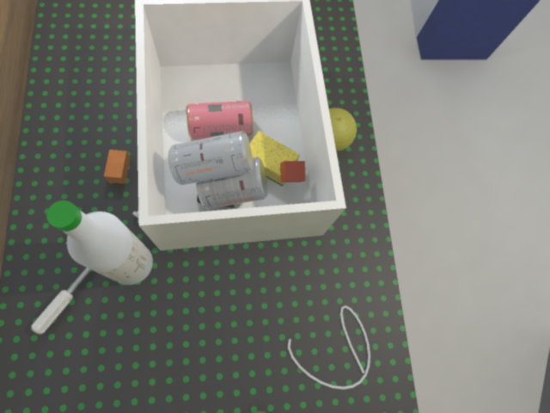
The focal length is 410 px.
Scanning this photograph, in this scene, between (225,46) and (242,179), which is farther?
(225,46)

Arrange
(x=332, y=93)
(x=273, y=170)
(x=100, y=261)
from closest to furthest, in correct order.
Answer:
1. (x=100, y=261)
2. (x=273, y=170)
3. (x=332, y=93)

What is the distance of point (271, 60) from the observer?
2.844 feet

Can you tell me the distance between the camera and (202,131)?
29.73 inches

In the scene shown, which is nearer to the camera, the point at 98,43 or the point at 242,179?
the point at 242,179

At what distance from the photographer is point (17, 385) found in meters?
0.65

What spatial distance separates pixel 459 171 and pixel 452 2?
60.2 cm

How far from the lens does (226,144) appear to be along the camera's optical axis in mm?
614

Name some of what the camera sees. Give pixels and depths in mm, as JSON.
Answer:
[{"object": "screwdriver", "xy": [57, 305], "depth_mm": 665}, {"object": "block", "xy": [117, 166], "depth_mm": 741}, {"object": "can", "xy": [219, 119], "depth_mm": 749}]

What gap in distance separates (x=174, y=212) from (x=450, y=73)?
1.41 metres

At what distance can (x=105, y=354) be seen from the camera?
0.67m

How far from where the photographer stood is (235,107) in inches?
29.75

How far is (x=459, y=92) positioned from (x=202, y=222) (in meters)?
1.45

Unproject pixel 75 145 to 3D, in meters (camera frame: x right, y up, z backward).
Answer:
(-0.382, 0.116, -0.777)

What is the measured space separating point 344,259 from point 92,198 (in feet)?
1.57

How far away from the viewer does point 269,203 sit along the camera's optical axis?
0.77 metres

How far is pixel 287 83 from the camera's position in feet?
2.82

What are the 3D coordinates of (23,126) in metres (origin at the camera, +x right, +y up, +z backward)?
(-0.483, 0.154, -0.779)
